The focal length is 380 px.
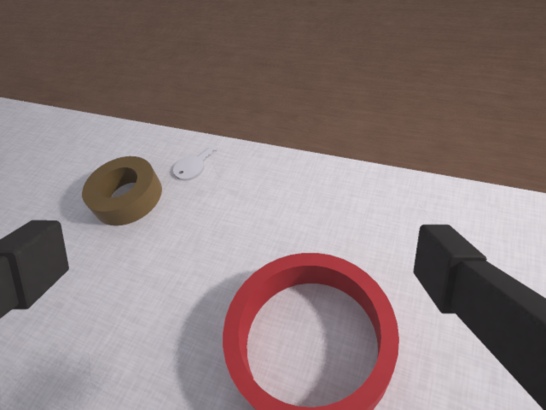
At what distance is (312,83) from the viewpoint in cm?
152.3

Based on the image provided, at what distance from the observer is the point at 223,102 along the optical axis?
5.022 ft

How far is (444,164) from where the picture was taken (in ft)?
3.845

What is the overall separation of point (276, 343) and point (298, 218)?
3.61 inches

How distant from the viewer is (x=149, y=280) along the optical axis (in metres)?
0.265

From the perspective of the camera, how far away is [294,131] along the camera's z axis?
1364 mm

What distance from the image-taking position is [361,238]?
0.262 metres

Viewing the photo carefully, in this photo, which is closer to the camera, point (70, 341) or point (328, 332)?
point (328, 332)

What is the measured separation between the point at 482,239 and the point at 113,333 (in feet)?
0.806

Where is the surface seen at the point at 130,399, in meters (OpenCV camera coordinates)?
(-0.081, 0.111, 0.219)

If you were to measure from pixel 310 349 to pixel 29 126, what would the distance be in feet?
1.218

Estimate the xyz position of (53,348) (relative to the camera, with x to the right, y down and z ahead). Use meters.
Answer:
(-0.141, 0.092, 0.245)

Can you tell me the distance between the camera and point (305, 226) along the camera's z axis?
10.80 inches

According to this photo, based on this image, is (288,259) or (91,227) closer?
(288,259)

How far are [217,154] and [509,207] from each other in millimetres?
227

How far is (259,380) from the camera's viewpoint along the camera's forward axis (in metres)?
0.215
